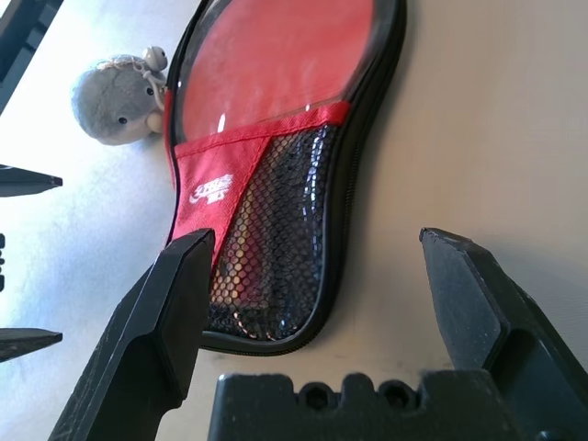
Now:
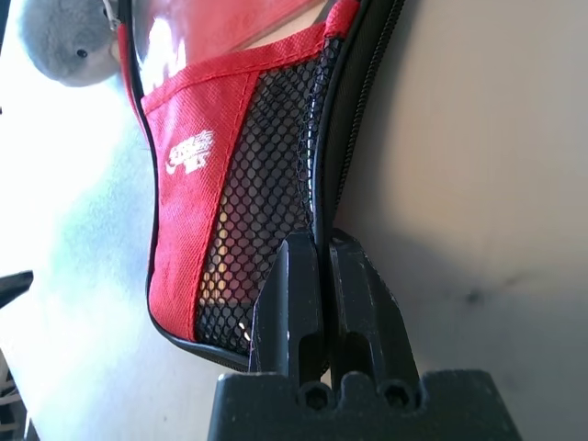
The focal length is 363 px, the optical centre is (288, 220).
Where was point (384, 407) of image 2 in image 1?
on the gripper
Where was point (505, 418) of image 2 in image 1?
on the gripper
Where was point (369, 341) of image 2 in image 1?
on the gripper
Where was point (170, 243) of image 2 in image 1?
hidden
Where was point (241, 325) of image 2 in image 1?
hidden
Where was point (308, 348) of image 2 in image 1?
on the gripper
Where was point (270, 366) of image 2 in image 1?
on the gripper
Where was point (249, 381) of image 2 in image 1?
on the gripper
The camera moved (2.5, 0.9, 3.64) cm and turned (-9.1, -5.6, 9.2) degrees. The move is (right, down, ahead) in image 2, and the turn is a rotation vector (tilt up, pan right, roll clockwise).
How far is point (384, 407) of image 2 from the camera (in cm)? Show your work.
Same point in image 1: it moves with the camera, so can't triangulate
Estimated depth ≈ 5.6 cm
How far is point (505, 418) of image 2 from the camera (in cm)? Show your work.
Same point in image 1: it moves with the camera, so can't triangulate
Estimated depth ≈ 5.5 cm
